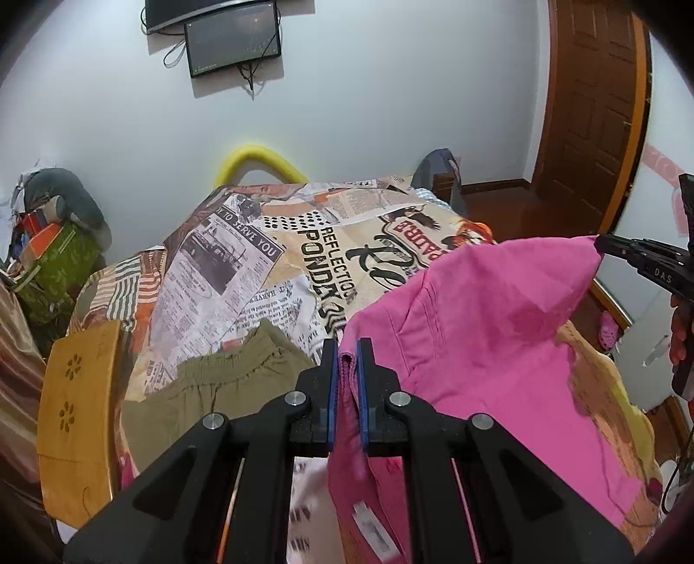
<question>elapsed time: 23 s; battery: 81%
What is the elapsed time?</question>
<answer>23 s</answer>
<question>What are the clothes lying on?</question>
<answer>They are on a bed with a patterned, newspaper-style cover.</answer>
<question>distance between point (234, 234) and point (308, 257) (centimetres)?</question>
<answer>15.8 cm.</answer>
<question>How much is the distance from point (350, 88) to point (158, 377) (centimetres)?</question>
<answer>134.9 cm.</answer>
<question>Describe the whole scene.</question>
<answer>Two black grippers are handling a bright pink garment over a bed with a printed cover, with an olive-green garment lying to the left. Behind the bed is a pale wall with a dark screen mounted on it and a curved yellow object below. A brown wooden door stands at the right, and assorted items are piled at the left.</answer>
<question>quick q: the newspaper-print cover seen at (278, 260) under 91 cm from the cam? (Y/N)</question>
<answer>Y.</answer>
<question>Point (566, 250) is how far from the newspaper-print cover seen at (278, 260) (centimetres)?</question>
<answer>42.7 cm.</answer>
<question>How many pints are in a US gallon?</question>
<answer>8 pints</answer>
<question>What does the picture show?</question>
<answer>It shows a gripper holding part of a pink garment over a bed, while another gripper holds it up on the right.</answer>
